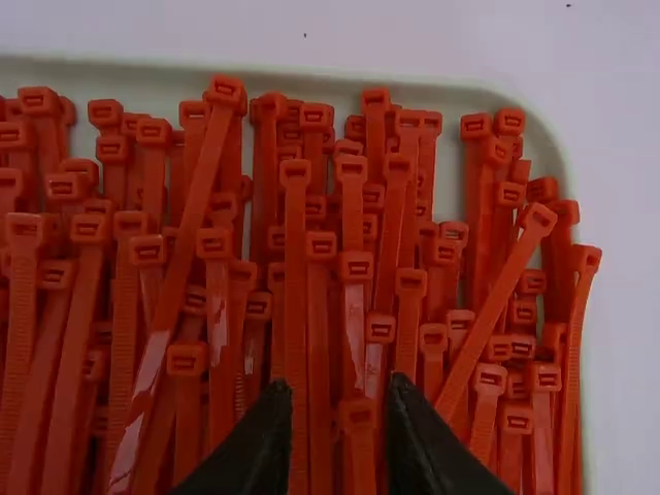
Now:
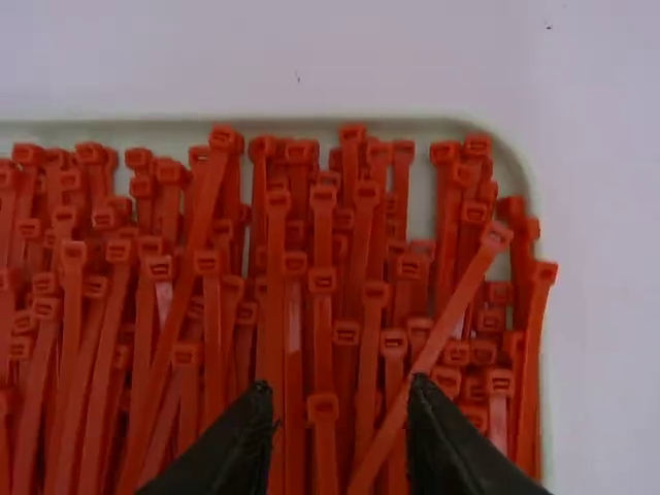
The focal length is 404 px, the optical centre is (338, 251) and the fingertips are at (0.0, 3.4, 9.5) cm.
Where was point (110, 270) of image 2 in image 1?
[74, 253]
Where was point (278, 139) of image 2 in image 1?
[288, 100]
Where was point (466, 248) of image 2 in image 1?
[500, 232]
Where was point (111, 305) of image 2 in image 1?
[78, 298]
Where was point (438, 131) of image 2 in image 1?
[466, 103]
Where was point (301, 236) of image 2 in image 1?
[323, 215]
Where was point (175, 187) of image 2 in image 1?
[159, 150]
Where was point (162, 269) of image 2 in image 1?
[151, 252]
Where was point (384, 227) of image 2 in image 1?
[415, 206]
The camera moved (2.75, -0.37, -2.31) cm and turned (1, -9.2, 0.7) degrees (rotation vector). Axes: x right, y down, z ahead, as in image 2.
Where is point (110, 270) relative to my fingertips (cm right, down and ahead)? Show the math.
Same point in image 1: (74, 253)
Lens distortion: small
With the camera's turn undone = (74, 253) rotated by (-1, 9.2, -0.7) degrees = (158, 262)
Parallax in x = 158 - 110 = 48 px
Pixels from centre = 158 - 338 = -180 px
Depth = (focal length * move right - pixels from centre * move ahead) / parallax = (404 * 2.75 - (-180) * (-2.31)) / 48 = (1111 - 415.8) / 48 = 695.2 / 48 = 14.5 cm
Right of the camera = (x - centre x) * depth / focal length = (110 - 338) * 14.5 / 404 = -8.2 cm
Down from the camera = (y - centre y) * depth / focal length = (270 - 251) * 14.5 / 404 = 0.7 cm
Offset = (right, down, depth) - fingertips = (-8.2, 0.7, 14.5) - (0.0, 3.4, 9.5) = (-8.2, -2.7, 5.0) cm
Would closing now pinch that exact spot? no
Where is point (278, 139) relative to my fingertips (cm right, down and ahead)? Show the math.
Same point in image 1: (288, 100)
Lens distortion: small
With the camera's turn undone = (288, 100) rotated by (-1, 9.2, -0.7) degrees = (351, 109)
Parallax in x = 351 - 278 = 73 px
Pixels from centre = 351 - 338 = 13 px
Depth = (focal length * move right - pixels from centre * move ahead) / parallax = (404 * 2.75 - 13 * (-2.31)) / 73 = (1111 - (-30.03)) / 73 = 1141.03 / 73 = 15.6 cm
Right of the camera = (x - centre x) * depth / focal length = (278 - 338) * 15.6 / 404 = -2.3 cm
Down from the camera = (y - centre y) * depth / focal length = (139 - 251) * 15.6 / 404 = -4.3 cm
Offset = (right, down, depth) - fingertips = (-2.3, -4.3, 15.6) - (0.0, 3.4, 9.5) = (-2.3, -7.7, 6.1) cm
Would closing now pinch that exact spot? no
